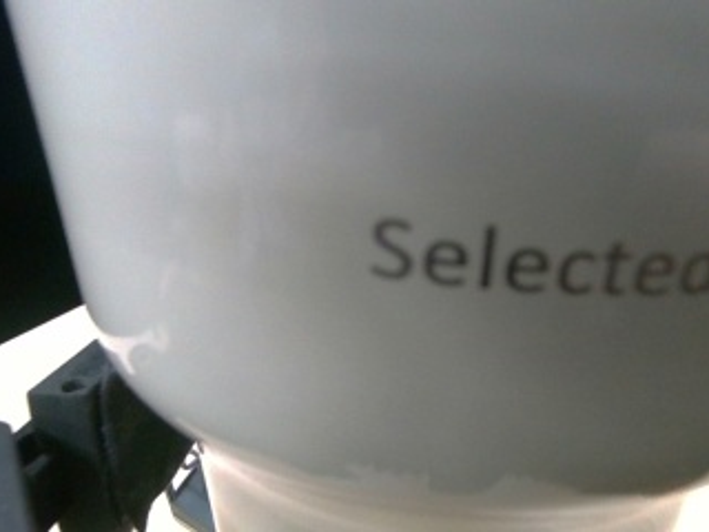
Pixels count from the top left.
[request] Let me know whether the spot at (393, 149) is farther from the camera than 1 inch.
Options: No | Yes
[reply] Yes
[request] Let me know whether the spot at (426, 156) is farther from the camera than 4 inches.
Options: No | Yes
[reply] No
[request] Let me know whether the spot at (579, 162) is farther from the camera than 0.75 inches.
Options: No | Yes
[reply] Yes
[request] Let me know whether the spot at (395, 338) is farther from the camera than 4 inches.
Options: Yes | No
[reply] No
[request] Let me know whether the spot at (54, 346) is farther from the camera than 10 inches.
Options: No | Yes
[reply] Yes
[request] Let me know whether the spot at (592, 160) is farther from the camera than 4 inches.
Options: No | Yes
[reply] No
